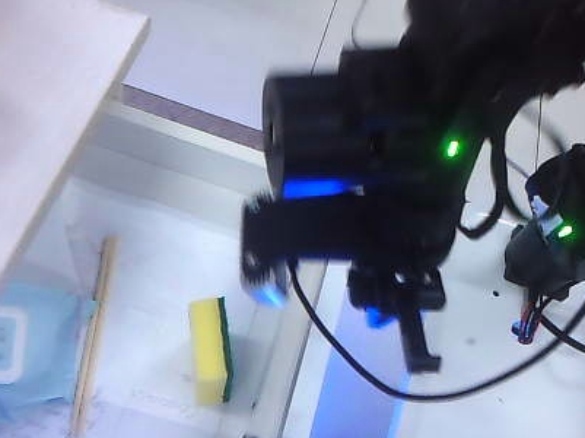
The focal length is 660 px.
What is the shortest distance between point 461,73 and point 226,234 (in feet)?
1.586

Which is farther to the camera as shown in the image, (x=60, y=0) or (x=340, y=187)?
(x=60, y=0)

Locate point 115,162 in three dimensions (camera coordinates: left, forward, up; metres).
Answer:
(0.193, 0.738, 0.062)

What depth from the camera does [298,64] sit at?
5.354 ft

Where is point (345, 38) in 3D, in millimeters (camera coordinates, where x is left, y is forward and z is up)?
(-137, 1700, 470)

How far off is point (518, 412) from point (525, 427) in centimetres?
1.1

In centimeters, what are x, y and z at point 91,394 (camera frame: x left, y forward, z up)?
(18.1, 62.1, -15.8)

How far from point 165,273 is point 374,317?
1.094ft

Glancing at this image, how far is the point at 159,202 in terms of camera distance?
726mm

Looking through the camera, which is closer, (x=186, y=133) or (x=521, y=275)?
(x=521, y=275)

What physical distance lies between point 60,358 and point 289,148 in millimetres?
409

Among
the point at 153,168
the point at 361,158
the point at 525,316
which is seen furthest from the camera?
the point at 153,168

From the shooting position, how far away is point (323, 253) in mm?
391

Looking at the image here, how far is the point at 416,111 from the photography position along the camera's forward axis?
296mm

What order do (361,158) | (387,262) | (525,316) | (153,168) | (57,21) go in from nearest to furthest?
(361,158), (387,262), (525,316), (57,21), (153,168)

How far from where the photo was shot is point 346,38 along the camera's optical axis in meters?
1.702

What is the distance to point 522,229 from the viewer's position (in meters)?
0.536

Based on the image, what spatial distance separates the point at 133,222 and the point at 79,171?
84 millimetres

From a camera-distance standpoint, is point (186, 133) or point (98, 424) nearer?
point (98, 424)

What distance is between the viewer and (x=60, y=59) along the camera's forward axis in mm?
589

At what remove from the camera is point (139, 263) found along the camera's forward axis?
68.9 centimetres

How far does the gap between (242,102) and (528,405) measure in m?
1.150

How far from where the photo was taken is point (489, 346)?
0.529 meters
